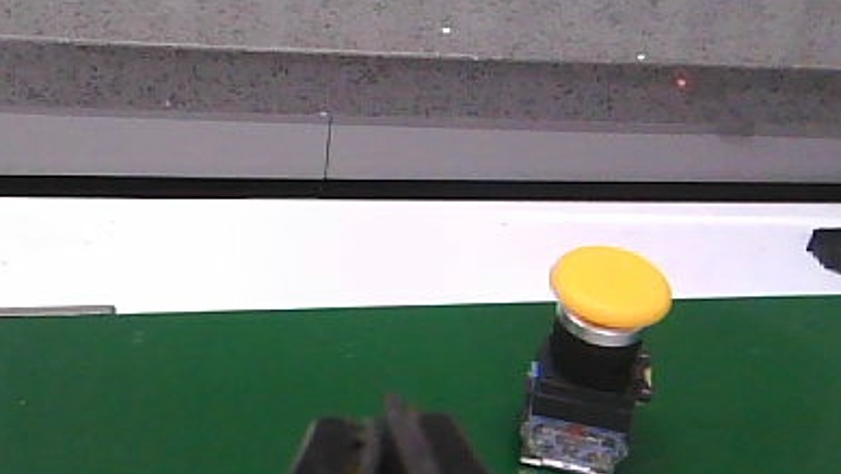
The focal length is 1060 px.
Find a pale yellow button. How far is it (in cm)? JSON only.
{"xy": [612, 288], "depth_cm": 32.6}
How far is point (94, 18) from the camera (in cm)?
56.6
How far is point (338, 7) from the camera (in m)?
0.607
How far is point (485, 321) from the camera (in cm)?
42.9
